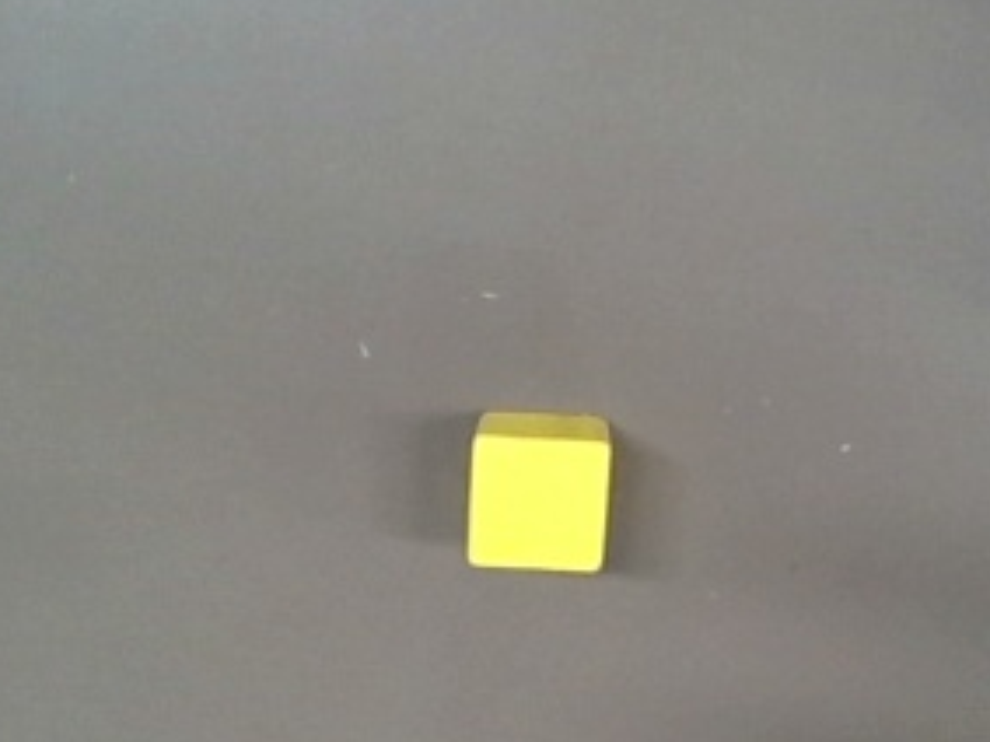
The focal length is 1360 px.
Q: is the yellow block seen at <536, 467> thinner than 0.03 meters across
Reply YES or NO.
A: NO
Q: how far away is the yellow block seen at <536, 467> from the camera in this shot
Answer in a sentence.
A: From where the picture was taken, the yellow block seen at <536, 467> is about 48.5 centimeters away.
